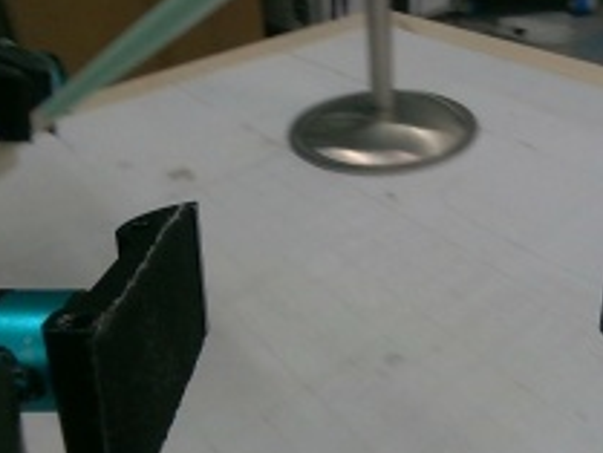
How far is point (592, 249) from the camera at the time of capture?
0.340 metres

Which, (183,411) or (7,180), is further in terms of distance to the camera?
(7,180)

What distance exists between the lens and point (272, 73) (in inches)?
24.37

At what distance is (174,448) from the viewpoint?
264 millimetres

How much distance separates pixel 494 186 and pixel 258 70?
31.2 cm

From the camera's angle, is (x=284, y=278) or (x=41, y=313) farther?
(x=284, y=278)

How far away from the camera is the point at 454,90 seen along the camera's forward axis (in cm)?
54.2

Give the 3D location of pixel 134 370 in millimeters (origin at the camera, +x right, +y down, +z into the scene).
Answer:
(-20, 17, 77)

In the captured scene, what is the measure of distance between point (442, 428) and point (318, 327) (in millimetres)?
83

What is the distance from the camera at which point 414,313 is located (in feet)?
1.032

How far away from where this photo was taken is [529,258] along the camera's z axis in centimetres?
34.0

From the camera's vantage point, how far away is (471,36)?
665mm

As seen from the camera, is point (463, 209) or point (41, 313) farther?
point (463, 209)

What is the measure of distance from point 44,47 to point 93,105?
4.287 feet

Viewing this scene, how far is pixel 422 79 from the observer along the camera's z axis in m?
0.574

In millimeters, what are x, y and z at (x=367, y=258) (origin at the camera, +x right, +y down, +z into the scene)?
(38, 18, 356)

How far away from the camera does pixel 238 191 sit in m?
0.434

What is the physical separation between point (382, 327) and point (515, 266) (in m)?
0.085

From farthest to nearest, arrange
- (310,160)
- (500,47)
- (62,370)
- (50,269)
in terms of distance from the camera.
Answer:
(500,47)
(310,160)
(50,269)
(62,370)

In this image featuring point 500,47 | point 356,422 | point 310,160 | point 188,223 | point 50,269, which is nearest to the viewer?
point 188,223

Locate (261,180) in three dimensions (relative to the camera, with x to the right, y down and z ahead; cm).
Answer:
(-2.8, -3.3, 44.6)

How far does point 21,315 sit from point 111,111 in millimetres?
532
